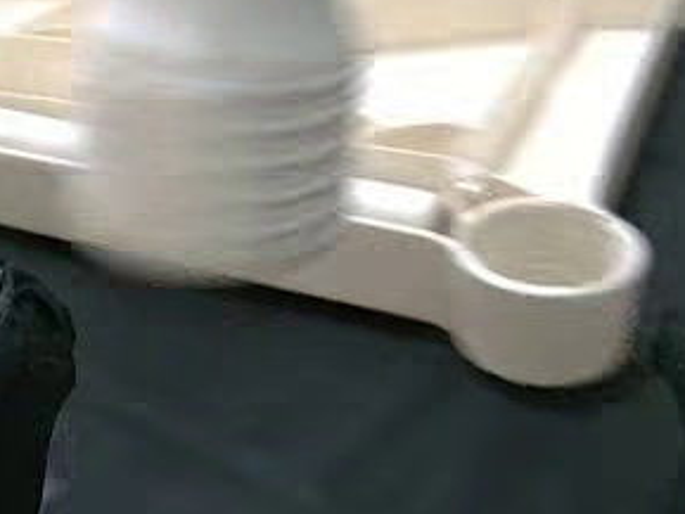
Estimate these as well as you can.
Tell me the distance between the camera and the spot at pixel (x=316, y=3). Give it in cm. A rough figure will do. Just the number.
16
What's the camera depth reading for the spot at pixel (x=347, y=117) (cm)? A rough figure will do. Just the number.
17
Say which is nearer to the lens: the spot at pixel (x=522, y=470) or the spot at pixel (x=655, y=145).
spot at pixel (x=522, y=470)
